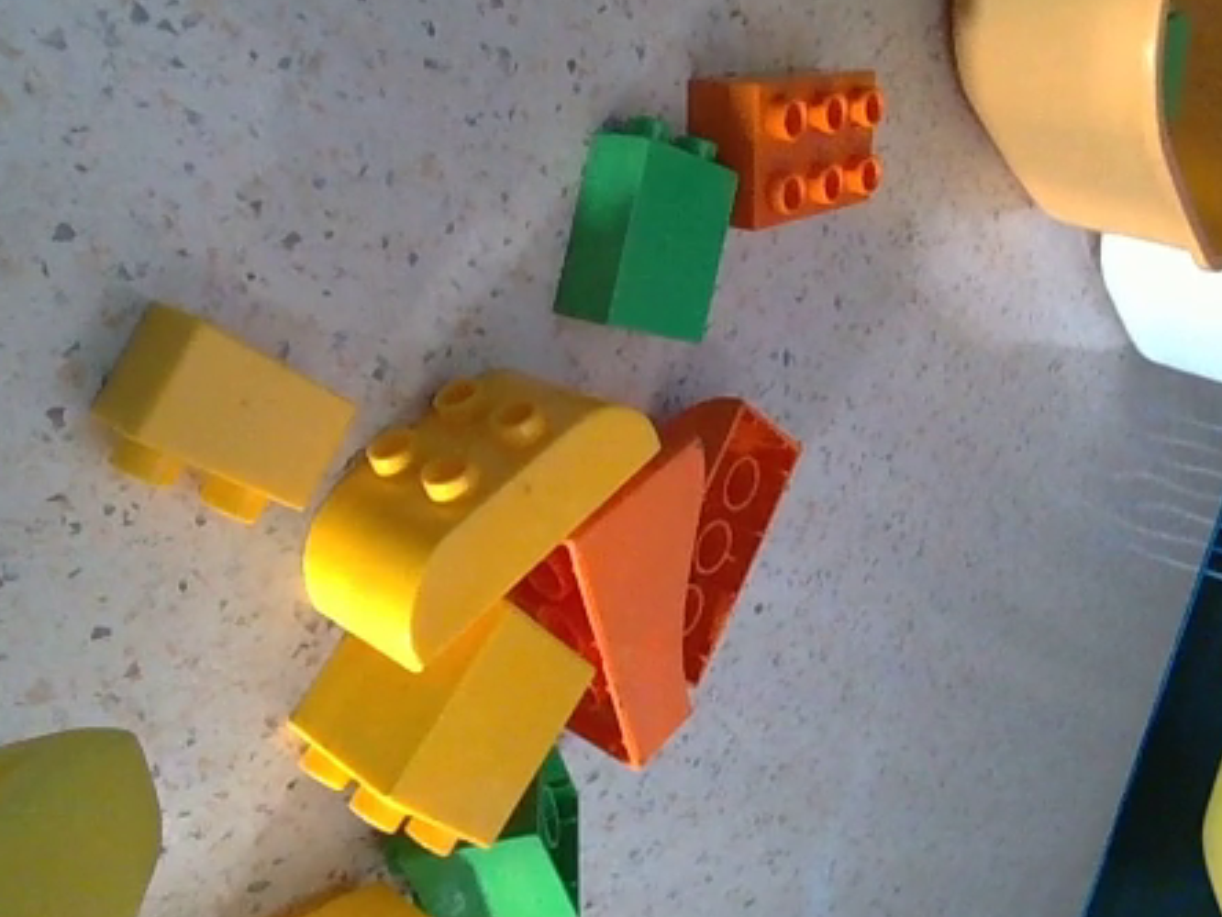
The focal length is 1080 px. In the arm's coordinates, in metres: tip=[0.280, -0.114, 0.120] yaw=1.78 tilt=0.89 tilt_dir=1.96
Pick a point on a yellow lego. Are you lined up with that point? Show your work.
Yellow lego: pixel (196, 397)
Spot straight below the gripper: (147, 489)
Error right in the image ≈ 0.007 m
Error up in the image ≈ 0.014 m
Image right, in the arm's axes = (cos(yaw), sin(yaw)) = (cos(1.78), sin(1.78)) = (-0.208, 0.978)
Image up, in the arm's axes = (-sin(yaw), cos(yaw)) = (-0.978, -0.208)
Move = error right · image right + error up · image up = 0.007 · (-0.208, 0.978) + 0.014 · (-0.978, -0.208) = (-0.015, 0.004) m
Goal = tip + move = (0.280, -0.114) + (-0.015, 0.004) = (0.265, -0.110) m
Length of the move = √((-0.015)² + 0.004²) = 0.016 m
Lined up (within 0.02 m)? 0.016 < 0.02, so yes
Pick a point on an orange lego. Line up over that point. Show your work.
Orange lego: pixel (794, 133)
Spot straight below the gripper: (147, 489)
Error right in the image ≈ 0.141 m
Error up in the image ≈ 0.042 m
Image right, in the arm's axes = (cos(yaw), sin(yaw)) = (cos(1.78), sin(1.78)) = (-0.208, 0.978)
Image up, in the arm's axes = (-sin(yaw), cos(yaw)) = (-0.978, -0.208)
Move = error right · image right + error up · image up = 0.141 · (-0.208, 0.978) + 0.042 · (-0.978, -0.208) = (-0.070, 0.129) m
Goal = tip + move = (0.280, -0.114) + (-0.070, 0.129) = (0.210, 0.015) m
Length of the move = √((-0.070)² + 0.129²) = 0.147 m
Lined up to begin with (within 0.02 m)? 0.147 ≥ 0.02, so no
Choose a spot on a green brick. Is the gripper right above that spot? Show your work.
Green brick: pixel (653, 196)
Spot straight below the gripper: (147, 489)
Error right in the image ≈ 0.104 m
Error up in the image ≈ 0.031 m
Image right, in the arm's axes = (cos(yaw), sin(yaw)) = (cos(1.78), sin(1.78)) = (-0.208, 0.978)
Image up, in the arm's axes = (-sin(yaw), cos(yaw)) = (-0.978, -0.208)
Move = error right · image right + error up · image up = 0.104 · (-0.208, 0.978) + 0.031 · (-0.978, -0.208) = (-0.052, 0.095) m
Goal = tip + move = (0.280, -0.114) + (-0.052, 0.095) = (0.228, -0.019) m
Length of the move = √((-0.052)² + 0.095²) = 0.108 m
Lined up (within 0.02 m)? 0.108 ≥ 0.02, so no
